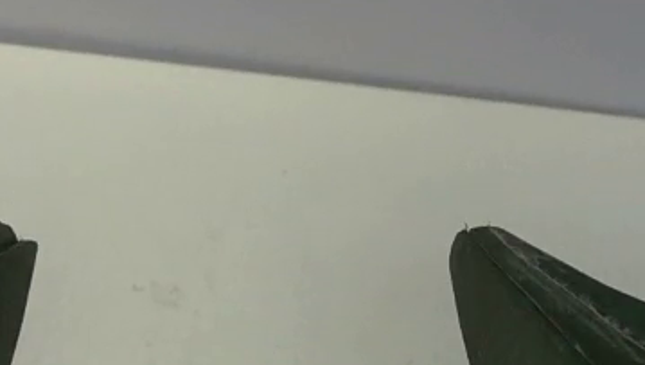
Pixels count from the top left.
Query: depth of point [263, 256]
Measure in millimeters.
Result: 581 mm
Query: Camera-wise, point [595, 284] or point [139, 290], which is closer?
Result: point [595, 284]
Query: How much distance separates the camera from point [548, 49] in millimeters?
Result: 591 mm
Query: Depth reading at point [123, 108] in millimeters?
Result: 645 mm
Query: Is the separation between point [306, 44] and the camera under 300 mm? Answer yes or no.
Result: no
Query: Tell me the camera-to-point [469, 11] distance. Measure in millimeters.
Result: 566 mm
